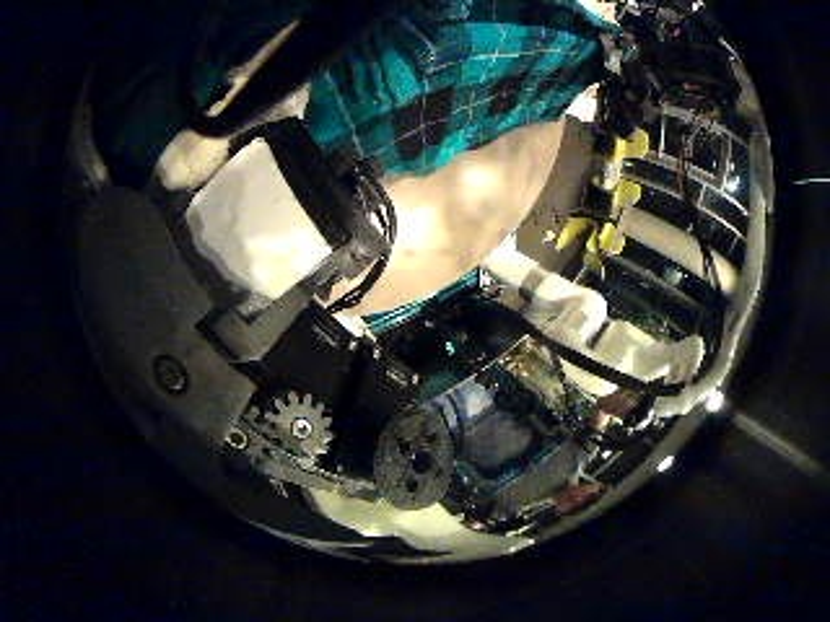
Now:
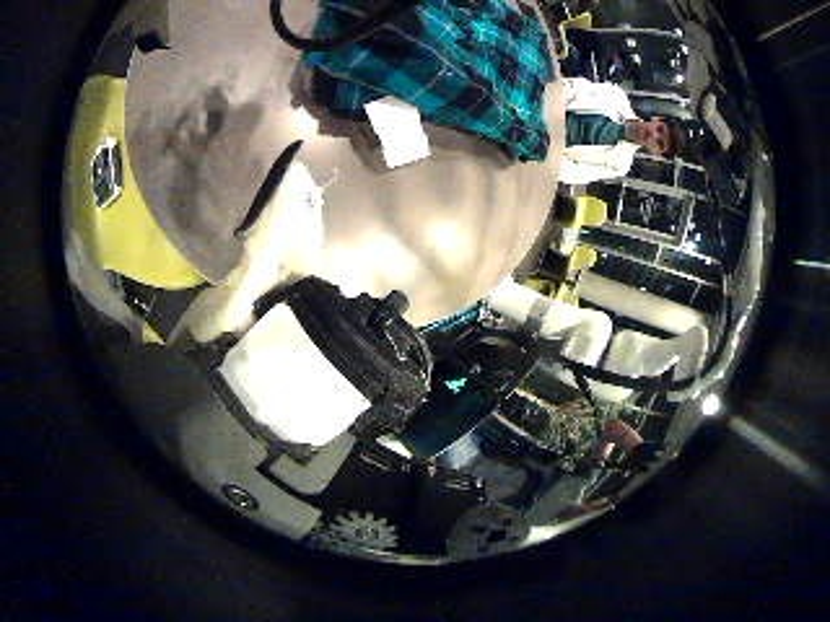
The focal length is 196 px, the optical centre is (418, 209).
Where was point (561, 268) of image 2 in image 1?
[605, 205]
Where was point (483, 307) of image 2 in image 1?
[483, 273]
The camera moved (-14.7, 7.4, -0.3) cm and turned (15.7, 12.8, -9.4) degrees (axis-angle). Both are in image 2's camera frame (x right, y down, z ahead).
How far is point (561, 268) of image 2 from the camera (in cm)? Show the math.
Match in image 1: (605, 205)
Lens distortion: too large to triangulate
Depth by eye ≈ 274.1 cm
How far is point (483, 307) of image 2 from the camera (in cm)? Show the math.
Match in image 1: (483, 273)
Lens distortion: too large to triangulate
Depth by eye ≈ 47.5 cm
